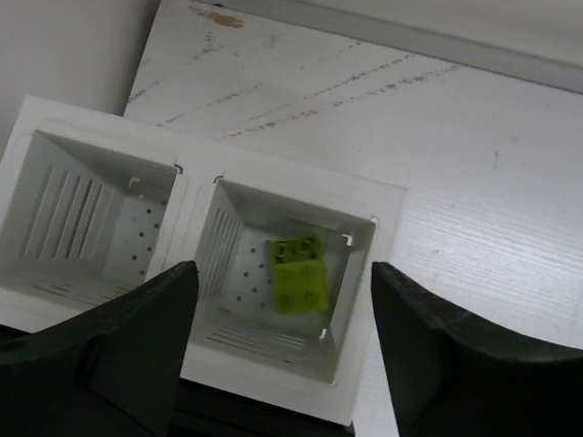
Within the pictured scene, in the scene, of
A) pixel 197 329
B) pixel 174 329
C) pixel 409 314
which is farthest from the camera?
pixel 197 329

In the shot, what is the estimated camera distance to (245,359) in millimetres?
175

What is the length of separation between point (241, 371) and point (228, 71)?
241 millimetres

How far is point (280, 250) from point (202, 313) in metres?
0.072

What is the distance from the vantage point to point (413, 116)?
1.030ft

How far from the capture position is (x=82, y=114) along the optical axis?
0.628 feet

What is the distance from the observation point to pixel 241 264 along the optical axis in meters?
0.286

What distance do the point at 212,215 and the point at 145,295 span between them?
0.087 m

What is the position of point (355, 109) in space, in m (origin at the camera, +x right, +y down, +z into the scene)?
(0.050, -0.085, 0.317)

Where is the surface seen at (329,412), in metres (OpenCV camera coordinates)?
(0.016, 0.083, 0.170)

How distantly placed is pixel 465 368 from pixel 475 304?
0.849 feet

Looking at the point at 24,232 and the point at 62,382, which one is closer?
the point at 62,382

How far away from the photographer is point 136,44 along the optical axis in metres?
0.338

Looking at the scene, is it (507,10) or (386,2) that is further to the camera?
(386,2)

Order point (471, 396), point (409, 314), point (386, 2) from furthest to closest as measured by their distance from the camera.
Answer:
point (386, 2) → point (409, 314) → point (471, 396)

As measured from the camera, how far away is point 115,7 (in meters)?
0.305

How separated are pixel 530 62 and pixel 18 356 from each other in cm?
38.1

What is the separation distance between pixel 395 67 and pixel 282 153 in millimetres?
112

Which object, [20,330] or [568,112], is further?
[568,112]

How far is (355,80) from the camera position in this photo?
319 mm

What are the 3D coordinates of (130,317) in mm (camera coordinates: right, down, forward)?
(-37, 23, 92)

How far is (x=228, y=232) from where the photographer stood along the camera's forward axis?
0.239 m

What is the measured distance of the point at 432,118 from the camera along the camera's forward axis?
0.313 meters
